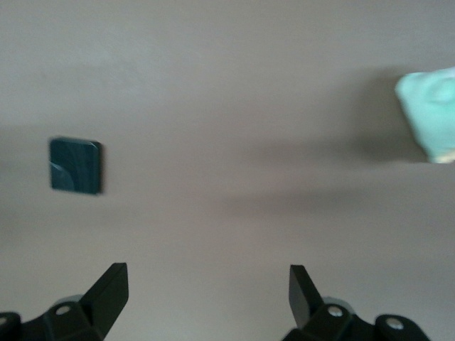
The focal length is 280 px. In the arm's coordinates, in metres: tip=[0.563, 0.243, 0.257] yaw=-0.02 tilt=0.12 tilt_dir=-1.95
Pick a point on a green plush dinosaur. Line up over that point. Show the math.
Green plush dinosaur: pixel (425, 94)
Spot straight below the gripper: (227, 171)
Error right in the image ≈ 0.244 m
Error up in the image ≈ 0.110 m
Image right, in the arm's axes = (cos(yaw), sin(yaw)) = (cos(-0.02), sin(-0.02)) = (1.000, -0.020)
Image up, in the arm's axes = (-sin(yaw), cos(yaw)) = (0.020, 1.000)
Move = error right × image right + error up × image up = 0.244 × (1.000, -0.020) + 0.110 × (0.020, 1.000) = (0.246, 0.105) m
New position = tip + move = (0.563, 0.243) + (0.246, 0.105) = (0.809, 0.348) m
Length of the move = √(0.246² + 0.105²) = 0.267 m
Already lined up (within 0.02 m)? 0.267 ≥ 0.02, so no
